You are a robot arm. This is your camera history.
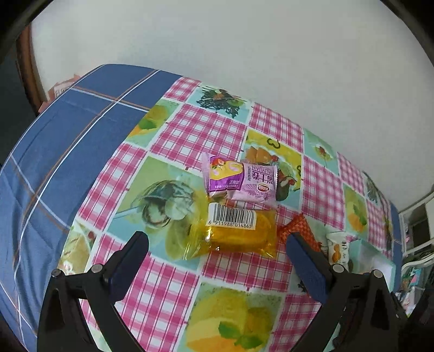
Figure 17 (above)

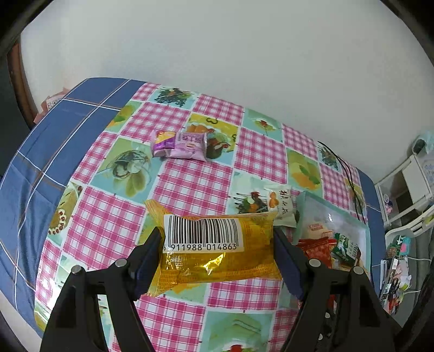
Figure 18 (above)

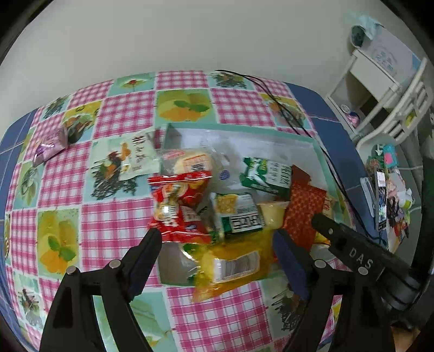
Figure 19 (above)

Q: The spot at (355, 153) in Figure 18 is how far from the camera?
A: Around 44.9 centimetres.
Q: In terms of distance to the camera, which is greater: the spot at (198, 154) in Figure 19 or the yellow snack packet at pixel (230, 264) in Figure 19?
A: The spot at (198, 154) in Figure 19.
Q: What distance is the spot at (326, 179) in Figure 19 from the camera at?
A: Around 27.1 centimetres.
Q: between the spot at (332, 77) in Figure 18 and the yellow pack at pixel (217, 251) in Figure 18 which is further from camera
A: The spot at (332, 77) in Figure 18.
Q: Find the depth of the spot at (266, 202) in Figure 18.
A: Around 30.4 centimetres.
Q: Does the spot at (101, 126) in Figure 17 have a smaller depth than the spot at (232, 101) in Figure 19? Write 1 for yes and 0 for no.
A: 1
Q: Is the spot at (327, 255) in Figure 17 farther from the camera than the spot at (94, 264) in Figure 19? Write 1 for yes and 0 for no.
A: 1
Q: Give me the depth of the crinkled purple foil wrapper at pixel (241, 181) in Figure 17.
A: Around 19.1 centimetres.
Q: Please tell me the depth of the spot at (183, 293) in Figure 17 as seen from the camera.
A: Around 15.3 centimetres.
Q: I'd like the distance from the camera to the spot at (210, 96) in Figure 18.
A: Around 40.7 centimetres.
